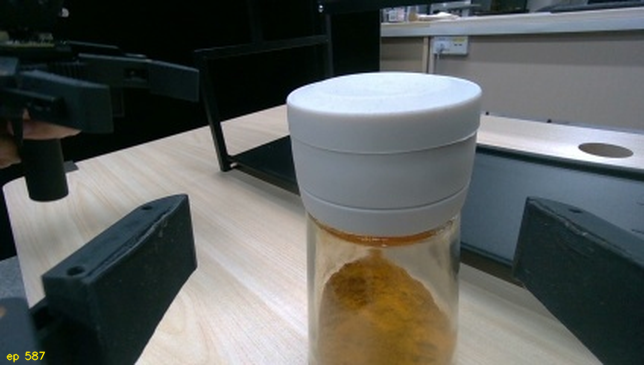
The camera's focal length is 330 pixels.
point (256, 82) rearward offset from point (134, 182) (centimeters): 92
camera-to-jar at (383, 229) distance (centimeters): 10
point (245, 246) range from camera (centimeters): 30
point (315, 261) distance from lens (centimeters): 13
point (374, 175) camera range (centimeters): 9
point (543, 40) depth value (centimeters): 133
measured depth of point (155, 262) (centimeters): 7
